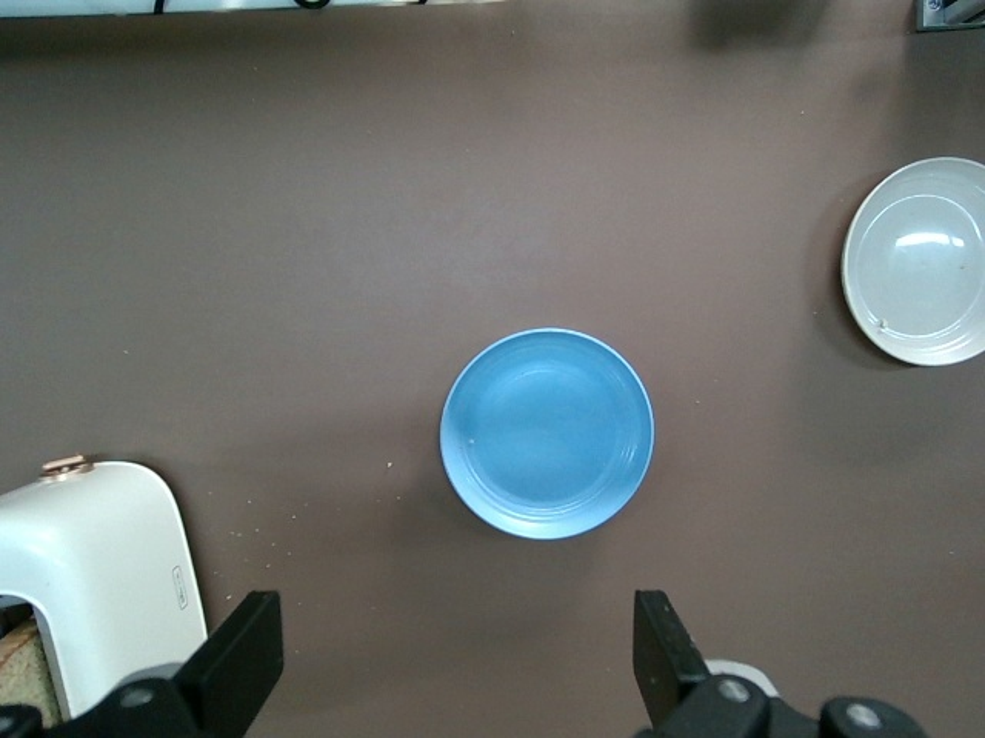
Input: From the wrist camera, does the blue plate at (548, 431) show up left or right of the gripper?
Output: To line up with the blue plate, the gripper must shift right.
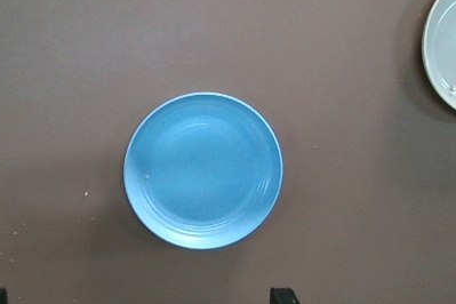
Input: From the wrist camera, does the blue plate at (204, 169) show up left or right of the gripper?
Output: To line up with the blue plate, the gripper must shift right.
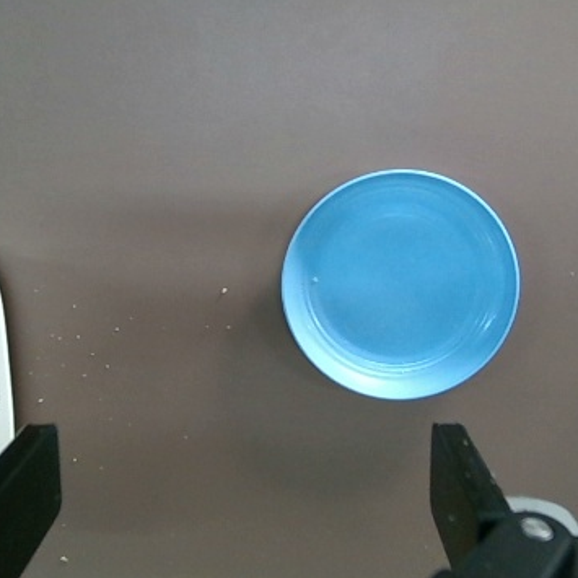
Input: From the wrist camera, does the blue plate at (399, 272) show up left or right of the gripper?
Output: To line up with the blue plate, the gripper must shift right.
